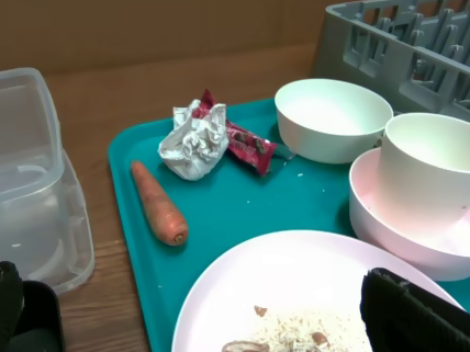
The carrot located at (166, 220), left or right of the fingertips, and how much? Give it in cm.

2.2 centimeters to the left.

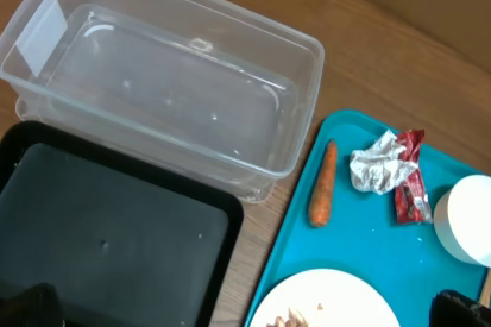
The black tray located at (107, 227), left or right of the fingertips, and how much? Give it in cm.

15.6 centimeters to the left.

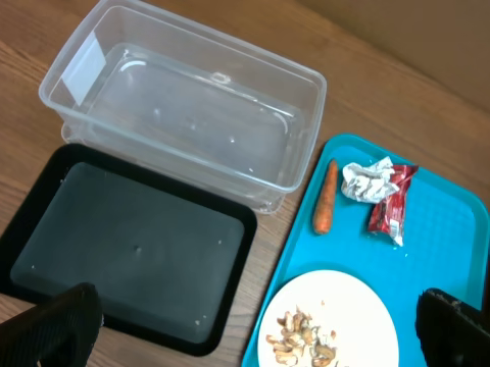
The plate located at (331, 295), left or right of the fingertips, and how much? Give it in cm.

9.6 centimeters to the right.

